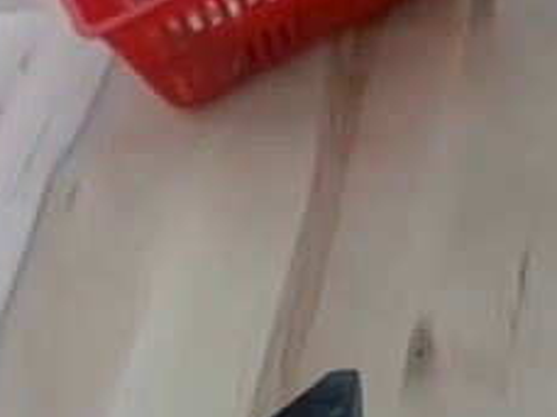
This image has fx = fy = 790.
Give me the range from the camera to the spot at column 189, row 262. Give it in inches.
Roughly 11 in

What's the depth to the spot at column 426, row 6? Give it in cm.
Roughly 31 cm

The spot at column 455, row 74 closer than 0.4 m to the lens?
Yes

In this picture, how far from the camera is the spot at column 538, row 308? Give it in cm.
Roughly 23 cm

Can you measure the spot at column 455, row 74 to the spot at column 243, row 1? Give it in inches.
Roughly 3 in

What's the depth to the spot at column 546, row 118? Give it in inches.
Roughly 10 in

